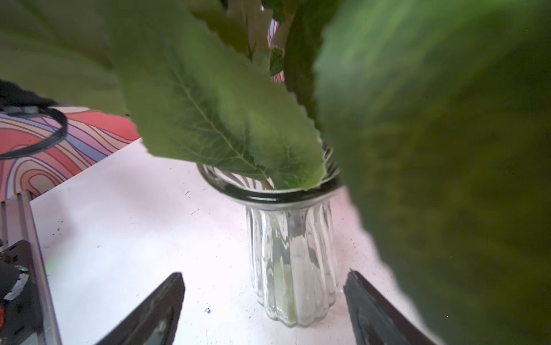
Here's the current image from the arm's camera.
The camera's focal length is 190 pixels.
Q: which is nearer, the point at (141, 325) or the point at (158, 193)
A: the point at (141, 325)
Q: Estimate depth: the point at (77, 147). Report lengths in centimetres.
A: 54 cm
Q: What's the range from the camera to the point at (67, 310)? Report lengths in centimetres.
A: 27 cm
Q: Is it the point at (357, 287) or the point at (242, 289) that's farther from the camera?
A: the point at (242, 289)
